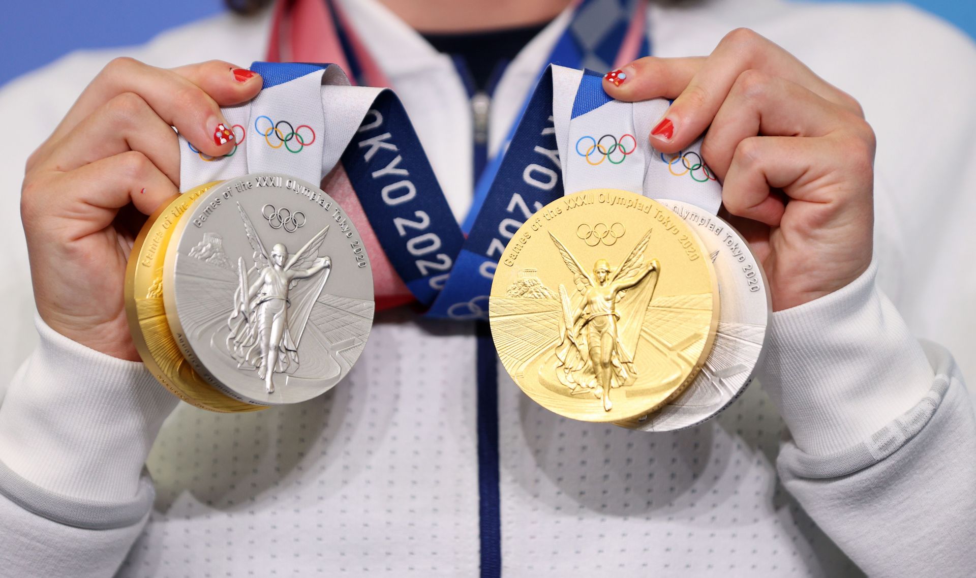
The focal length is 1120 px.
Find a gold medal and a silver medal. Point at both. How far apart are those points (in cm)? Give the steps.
Gold medal: at (604, 306), depth ≈ 40.9 cm
Silver medal: at (268, 288), depth ≈ 40.5 cm
Difference across the image ≈ 12.2 cm
Depth difference = 40.9 - 40.5 = 0.4 cm
Straight-line distance = √(difference across the image² + depth difference²) = √(12.2² + 0.4²) = 12.2 cm
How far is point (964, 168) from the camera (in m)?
0.566
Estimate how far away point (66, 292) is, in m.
0.427
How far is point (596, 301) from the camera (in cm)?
41.0
